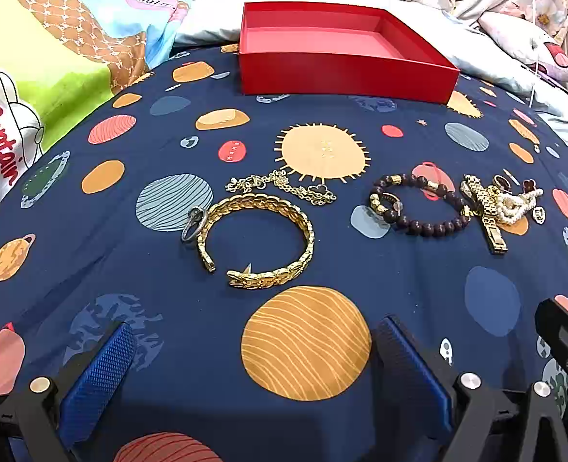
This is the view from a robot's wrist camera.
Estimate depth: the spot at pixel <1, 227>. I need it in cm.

14.8 centimeters.

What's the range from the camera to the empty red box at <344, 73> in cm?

26.0 centimeters.

